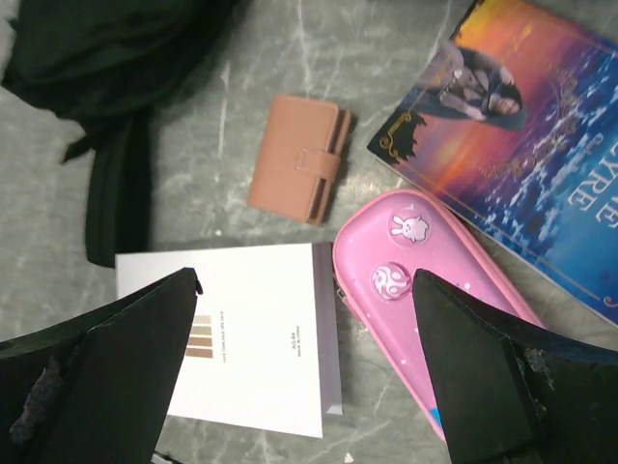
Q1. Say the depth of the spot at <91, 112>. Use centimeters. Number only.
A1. 38.5

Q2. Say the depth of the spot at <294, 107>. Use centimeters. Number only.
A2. 33.5

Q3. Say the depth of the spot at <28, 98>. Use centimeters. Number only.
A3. 41.9

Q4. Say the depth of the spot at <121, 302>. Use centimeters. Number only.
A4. 10.6

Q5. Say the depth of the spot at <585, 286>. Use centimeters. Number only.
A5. 24.1

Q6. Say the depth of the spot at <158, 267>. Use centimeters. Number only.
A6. 36.5

